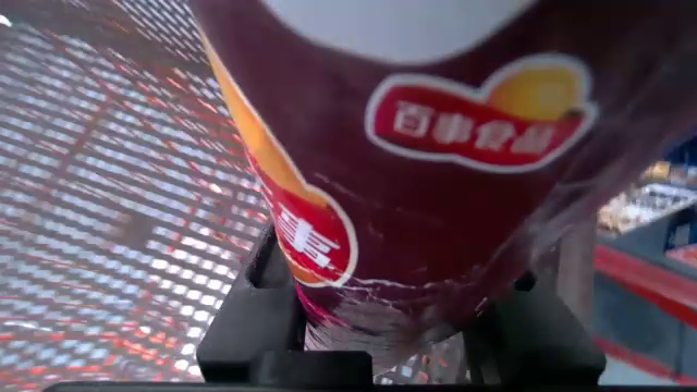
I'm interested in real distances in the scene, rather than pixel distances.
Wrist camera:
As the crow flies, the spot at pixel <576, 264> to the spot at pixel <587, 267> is 5 mm.
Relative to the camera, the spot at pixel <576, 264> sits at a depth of 185 mm.
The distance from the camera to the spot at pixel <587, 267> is 182 mm.
